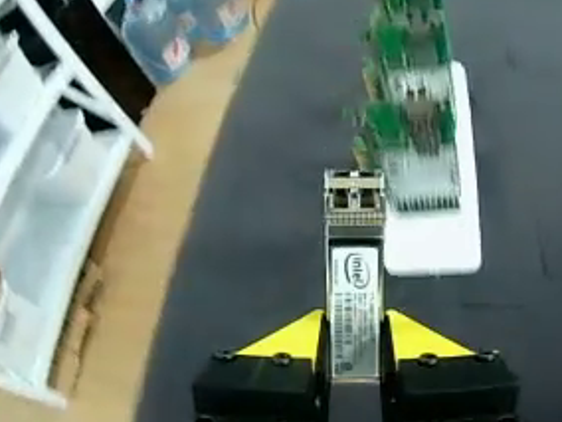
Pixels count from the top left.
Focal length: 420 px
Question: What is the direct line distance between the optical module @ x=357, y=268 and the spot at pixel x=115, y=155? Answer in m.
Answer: around 1.724 m

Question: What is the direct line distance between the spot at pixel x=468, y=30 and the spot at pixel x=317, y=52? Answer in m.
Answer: around 0.197 m

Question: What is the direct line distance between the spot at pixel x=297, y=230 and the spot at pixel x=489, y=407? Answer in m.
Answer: around 0.324 m

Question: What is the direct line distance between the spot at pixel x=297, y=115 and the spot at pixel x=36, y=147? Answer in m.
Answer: around 1.548 m

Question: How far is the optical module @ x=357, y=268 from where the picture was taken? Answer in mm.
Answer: around 99 mm

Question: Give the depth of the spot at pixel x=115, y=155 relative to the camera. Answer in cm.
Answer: around 165.0 cm

